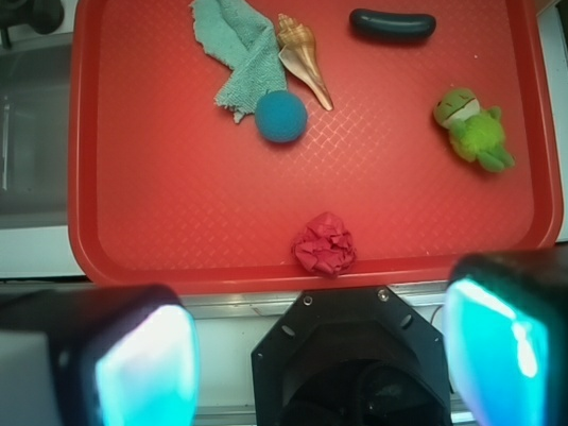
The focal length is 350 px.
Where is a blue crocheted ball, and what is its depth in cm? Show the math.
Pixel: (281, 119)
Edge pixels: (281, 90), (281, 143)
Size in the image = 143 − 90 = 53 px
Real size ≈ 4.0 cm
Distance = focal length × real size ÷ size in the image = 350 × 4.0 ÷ 53 = 26.4 cm
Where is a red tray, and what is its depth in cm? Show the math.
Pixel: (160, 209)
Edge pixels: (70, 128), (547, 100)
Size in the image = √((547 − 70)² + (128 − 100)²) = 478 px
Real size ≈ 40.1 cm
Distance = focal length × real size ÷ size in the image = 350 × 40.1 ÷ 478 = 29.4 cm
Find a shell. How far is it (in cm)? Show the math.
Pixel: (303, 61)
Edge pixels: (285, 67), (315, 59)
Size in the image = √((315 − 285)² + (67 − 59)²) = 31 px
Real size ≈ 2.5 cm
Distance = focal length × real size ÷ size in the image = 350 × 2.5 ÷ 31 = 28.2 cm
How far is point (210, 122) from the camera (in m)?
0.291
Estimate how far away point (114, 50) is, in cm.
29.4
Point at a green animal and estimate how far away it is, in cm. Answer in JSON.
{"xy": [470, 128], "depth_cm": 26.8}
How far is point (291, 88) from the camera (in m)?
0.294
